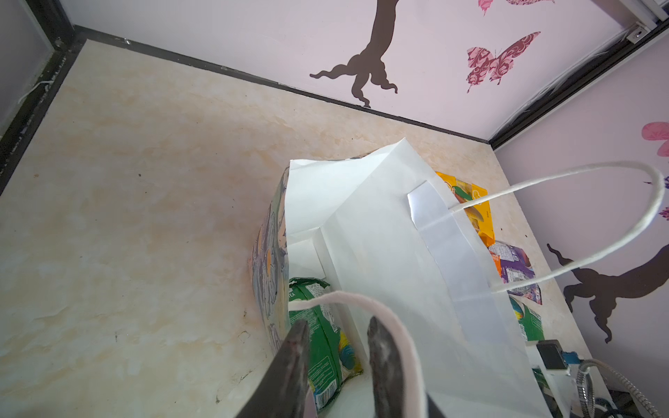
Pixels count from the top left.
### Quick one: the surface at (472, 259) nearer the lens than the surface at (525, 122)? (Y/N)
Y

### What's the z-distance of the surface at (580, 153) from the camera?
68.2 cm

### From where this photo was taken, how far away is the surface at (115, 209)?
32.5 cm

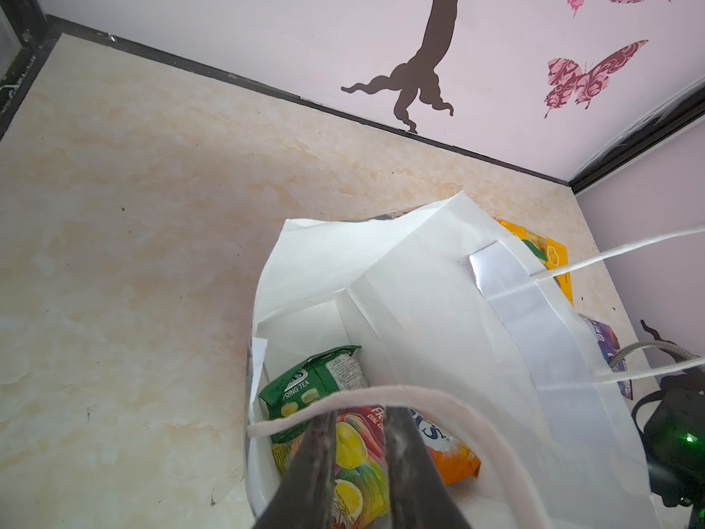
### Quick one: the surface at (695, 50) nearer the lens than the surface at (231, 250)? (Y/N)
N

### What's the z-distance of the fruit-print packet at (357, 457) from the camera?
24.5 cm

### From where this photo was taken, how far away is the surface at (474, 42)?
51.0 cm

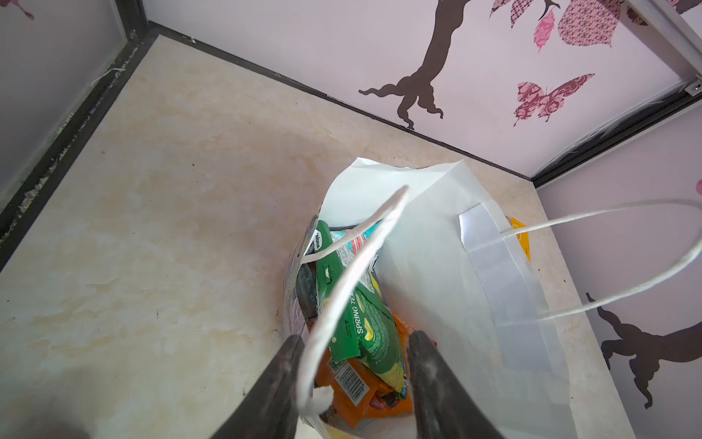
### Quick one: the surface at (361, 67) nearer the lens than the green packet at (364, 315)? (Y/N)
N

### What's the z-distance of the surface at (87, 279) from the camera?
28.3 cm

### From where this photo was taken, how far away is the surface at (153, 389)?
26.8 cm

